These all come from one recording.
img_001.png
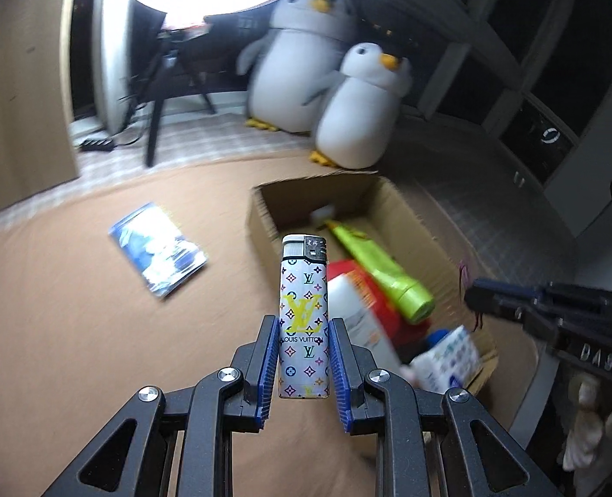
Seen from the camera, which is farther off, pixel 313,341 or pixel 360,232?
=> pixel 360,232
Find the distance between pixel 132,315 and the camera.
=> 20.0 centimetres
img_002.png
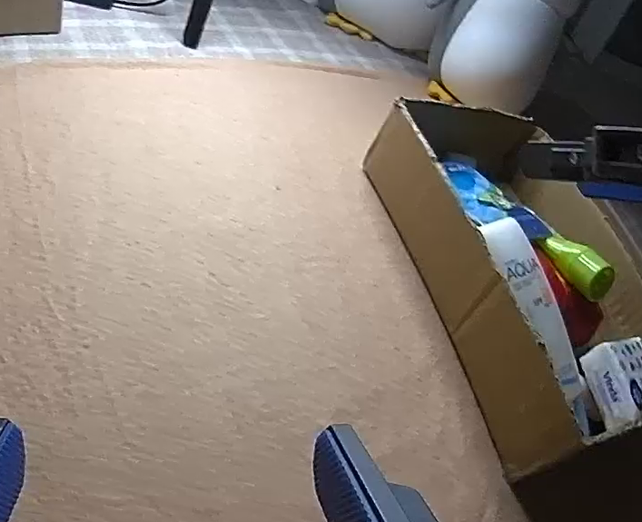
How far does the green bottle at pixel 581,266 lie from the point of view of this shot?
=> 34.3 centimetres
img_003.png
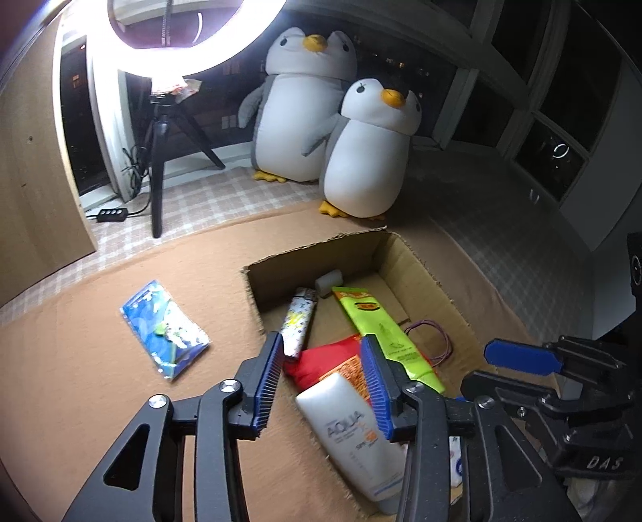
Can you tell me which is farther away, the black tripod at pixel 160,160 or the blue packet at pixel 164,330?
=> the black tripod
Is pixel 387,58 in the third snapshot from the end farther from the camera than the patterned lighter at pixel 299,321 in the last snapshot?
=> yes
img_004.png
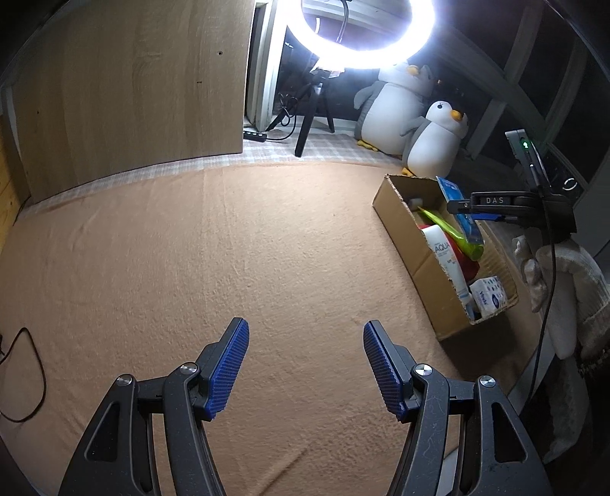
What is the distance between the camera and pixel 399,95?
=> 42.1 centimetres
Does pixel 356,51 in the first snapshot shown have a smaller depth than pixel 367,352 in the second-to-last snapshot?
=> no
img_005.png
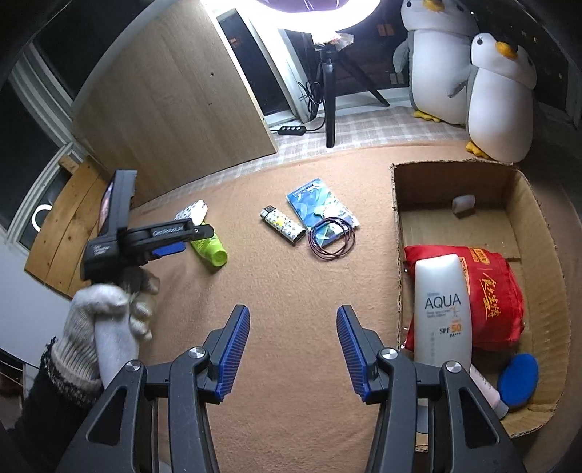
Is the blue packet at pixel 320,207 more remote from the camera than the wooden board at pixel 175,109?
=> no
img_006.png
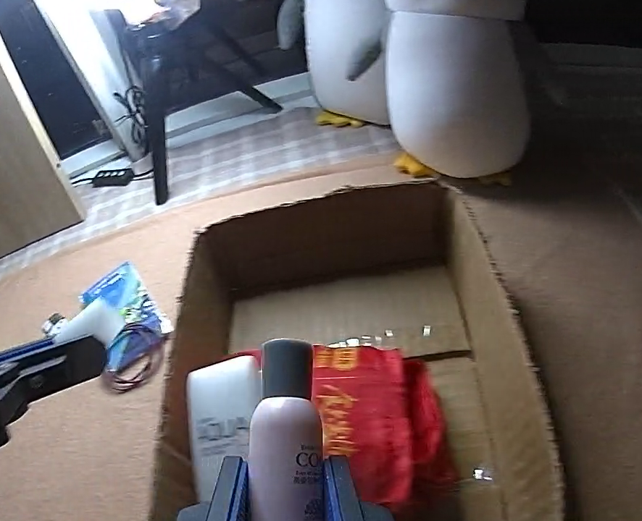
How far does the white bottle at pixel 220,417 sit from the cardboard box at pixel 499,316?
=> 14.5 centimetres
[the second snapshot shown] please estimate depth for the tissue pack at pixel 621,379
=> 31.3 centimetres
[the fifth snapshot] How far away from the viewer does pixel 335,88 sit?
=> 30.8 centimetres
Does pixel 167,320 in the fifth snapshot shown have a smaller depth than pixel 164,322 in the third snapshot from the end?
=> no
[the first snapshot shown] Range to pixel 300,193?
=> 28.0 centimetres
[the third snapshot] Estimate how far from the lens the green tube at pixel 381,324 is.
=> 21.9 centimetres
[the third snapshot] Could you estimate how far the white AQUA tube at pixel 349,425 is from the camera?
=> 14.3 centimetres
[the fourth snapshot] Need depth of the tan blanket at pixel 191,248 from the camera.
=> 27.6 centimetres
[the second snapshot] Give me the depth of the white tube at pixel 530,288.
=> 31.8 centimetres
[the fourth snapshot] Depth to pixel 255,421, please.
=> 18.0 centimetres
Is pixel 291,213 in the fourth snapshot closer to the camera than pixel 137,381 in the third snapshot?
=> no
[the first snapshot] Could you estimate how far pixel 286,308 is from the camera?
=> 11.9 centimetres
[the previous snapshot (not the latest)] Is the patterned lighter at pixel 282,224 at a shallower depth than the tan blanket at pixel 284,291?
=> no
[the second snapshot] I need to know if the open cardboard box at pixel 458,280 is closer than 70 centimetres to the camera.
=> yes
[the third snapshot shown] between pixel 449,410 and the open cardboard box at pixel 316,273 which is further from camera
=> the open cardboard box at pixel 316,273
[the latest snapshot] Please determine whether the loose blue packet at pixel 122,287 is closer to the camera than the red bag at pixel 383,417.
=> no
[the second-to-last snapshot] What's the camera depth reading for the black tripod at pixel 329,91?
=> 31.1 centimetres
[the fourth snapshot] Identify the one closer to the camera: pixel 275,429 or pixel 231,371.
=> pixel 231,371
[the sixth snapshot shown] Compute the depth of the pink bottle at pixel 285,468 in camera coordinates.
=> 10.2 centimetres
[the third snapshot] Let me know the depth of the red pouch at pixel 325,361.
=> 19.2 centimetres
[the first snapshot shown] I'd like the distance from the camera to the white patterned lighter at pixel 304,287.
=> 12.3 centimetres
